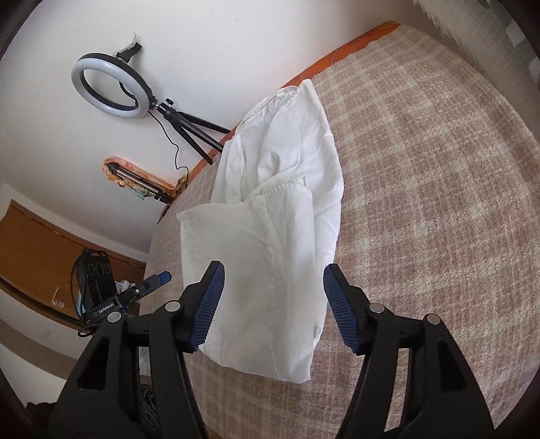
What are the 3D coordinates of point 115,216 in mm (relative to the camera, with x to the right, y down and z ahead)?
(-1045, 25, 1121)

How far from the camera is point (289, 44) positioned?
31.6 cm

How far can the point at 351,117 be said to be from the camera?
8.34 inches

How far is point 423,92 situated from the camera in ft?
0.468

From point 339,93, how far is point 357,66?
0.063 metres

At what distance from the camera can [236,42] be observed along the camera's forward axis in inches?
12.33

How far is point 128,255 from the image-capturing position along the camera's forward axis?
1.771 m

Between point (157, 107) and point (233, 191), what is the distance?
1.013ft

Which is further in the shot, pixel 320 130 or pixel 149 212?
pixel 149 212

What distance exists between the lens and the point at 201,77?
1.270ft

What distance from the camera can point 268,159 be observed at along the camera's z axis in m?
0.242

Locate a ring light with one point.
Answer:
[111,86]

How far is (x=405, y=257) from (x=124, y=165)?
0.852 metres

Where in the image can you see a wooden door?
(41, 243)

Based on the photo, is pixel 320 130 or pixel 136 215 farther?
pixel 136 215

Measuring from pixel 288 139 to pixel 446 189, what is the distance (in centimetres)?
18.8

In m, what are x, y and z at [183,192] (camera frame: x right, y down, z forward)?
(-0.297, -0.069, 0.660)

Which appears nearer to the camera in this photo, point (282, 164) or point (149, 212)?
point (282, 164)

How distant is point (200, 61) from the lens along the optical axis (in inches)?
13.72
